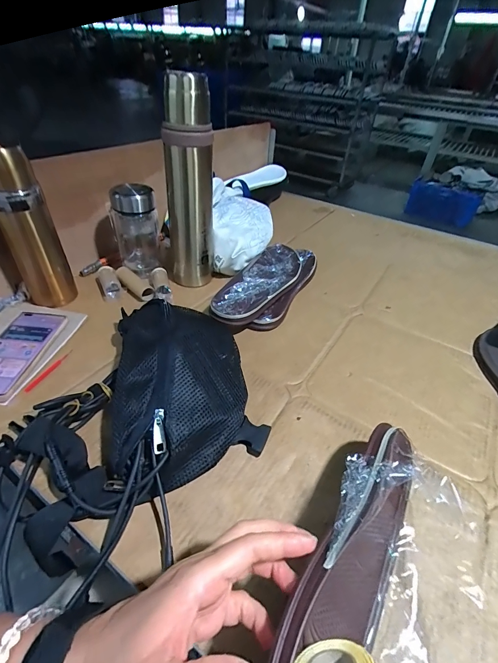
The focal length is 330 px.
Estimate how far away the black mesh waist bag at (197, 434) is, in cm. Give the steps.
Opposite edges: (26, 524), (248, 394)
Actual span across the line of sight ≈ 31.2 cm
Span in pixels = √((248 − 26)² + (524 − 394)²) = 257 px
Depth = focal length × actual span / span in pixels = 330 × 31.2 / 257 = 40.1 cm
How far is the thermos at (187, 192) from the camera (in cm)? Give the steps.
Opposite edges: (183, 71), (198, 286)
Actual span across the line of sight ≈ 37.0 cm
Span in pixels = √((198 − 183)² + (286 − 71)²) = 216 px
Depth = focal length × actual span / span in pixels = 330 × 37.0 / 216 = 56.5 cm
